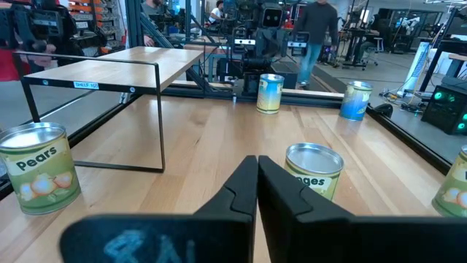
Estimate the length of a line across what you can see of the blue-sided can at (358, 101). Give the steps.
Actual span ≈ 6.3 cm
Edges: (344, 97), (367, 104)
Span in pixels = √((367 - 344)² + (104 - 97)²) = 24 px
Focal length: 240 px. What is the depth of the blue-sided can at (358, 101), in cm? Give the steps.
Distance from the camera = focal length × actual span / span in pixels = 240 × 6.3 / 24 = 63.0 cm
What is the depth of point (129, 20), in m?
0.699
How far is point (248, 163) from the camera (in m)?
0.097
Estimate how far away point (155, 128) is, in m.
0.546
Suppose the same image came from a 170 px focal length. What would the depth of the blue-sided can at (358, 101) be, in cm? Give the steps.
Distance from the camera = focal length × actual span / span in pixels = 170 × 6.3 / 24 = 44.6 cm
